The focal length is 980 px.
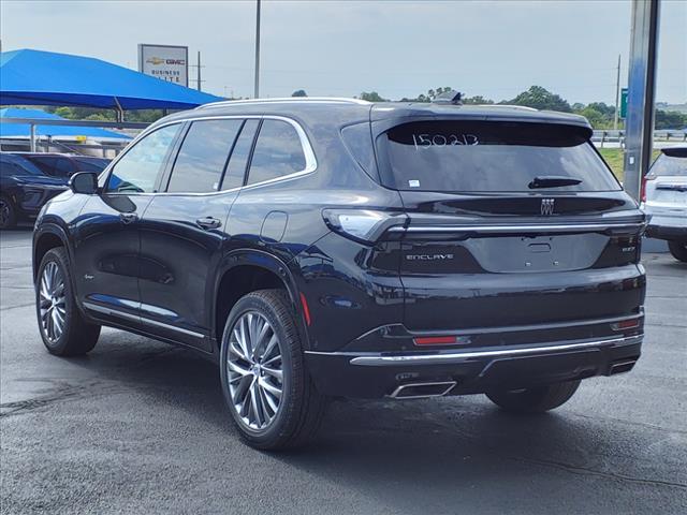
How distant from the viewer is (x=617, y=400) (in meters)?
6.12

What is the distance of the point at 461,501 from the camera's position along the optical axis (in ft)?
14.2

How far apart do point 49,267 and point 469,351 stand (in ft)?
13.5

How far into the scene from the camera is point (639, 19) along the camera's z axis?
17.6 metres

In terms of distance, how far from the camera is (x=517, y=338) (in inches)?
177

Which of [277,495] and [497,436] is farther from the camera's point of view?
[497,436]

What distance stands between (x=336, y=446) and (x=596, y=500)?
4.61ft

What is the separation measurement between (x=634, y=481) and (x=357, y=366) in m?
1.43

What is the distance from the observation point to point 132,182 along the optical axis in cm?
649

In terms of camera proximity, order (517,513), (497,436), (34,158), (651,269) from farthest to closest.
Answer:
(34,158) > (651,269) > (497,436) > (517,513)

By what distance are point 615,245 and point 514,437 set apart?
1.21 meters

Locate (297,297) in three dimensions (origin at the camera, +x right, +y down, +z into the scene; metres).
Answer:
(-0.22, 0.19, 4.67)

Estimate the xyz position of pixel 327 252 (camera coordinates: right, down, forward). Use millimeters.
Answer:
(-72, -22, 4508)

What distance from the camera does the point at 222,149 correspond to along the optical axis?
5.70 meters

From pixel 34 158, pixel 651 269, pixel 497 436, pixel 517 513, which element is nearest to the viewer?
pixel 517 513

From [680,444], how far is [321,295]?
216 centimetres

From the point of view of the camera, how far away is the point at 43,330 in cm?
750

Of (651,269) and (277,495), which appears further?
(651,269)

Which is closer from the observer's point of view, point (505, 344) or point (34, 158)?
point (505, 344)

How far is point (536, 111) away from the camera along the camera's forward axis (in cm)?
507

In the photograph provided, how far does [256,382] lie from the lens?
16.6ft

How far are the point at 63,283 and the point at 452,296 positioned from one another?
3.81 metres

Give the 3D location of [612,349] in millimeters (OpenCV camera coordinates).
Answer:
(1318, 450, 4801)
